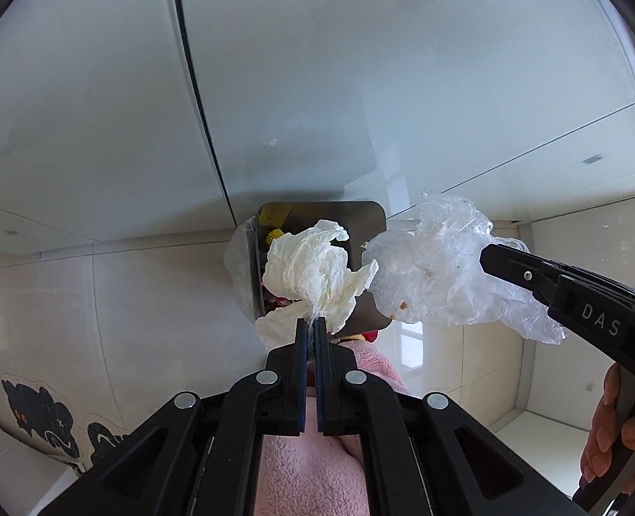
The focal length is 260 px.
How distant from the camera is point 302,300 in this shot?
0.126 metres

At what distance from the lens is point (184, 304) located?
584mm

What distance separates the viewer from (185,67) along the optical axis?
0.346 ft

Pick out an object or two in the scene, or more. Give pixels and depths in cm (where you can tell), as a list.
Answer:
- open dark trash bin (367, 216): 39.7 cm
- black cat-shaped mat (39, 416)
- crumpled white paper tissue (312, 275): 12.7 cm

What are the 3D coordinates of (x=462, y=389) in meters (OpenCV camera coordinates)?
(0.549, 0.494, 0.789)

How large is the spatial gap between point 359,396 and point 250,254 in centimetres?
35.1

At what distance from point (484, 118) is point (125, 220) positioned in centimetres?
53.6

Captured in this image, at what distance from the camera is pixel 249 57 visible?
11.1cm

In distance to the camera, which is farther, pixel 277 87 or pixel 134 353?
pixel 134 353

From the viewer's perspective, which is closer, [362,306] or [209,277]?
[362,306]

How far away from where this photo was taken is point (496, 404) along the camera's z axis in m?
0.850

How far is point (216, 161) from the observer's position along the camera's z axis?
0.241 m

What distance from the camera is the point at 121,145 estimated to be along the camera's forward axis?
6.44 inches

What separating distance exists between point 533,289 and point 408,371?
73.2 cm

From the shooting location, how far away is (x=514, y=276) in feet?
0.369

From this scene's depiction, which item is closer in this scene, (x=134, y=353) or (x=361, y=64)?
(x=361, y=64)

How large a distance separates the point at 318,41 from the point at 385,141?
0.488 ft

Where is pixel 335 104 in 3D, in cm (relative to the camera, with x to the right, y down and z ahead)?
(1.4, -11.4, 17.1)
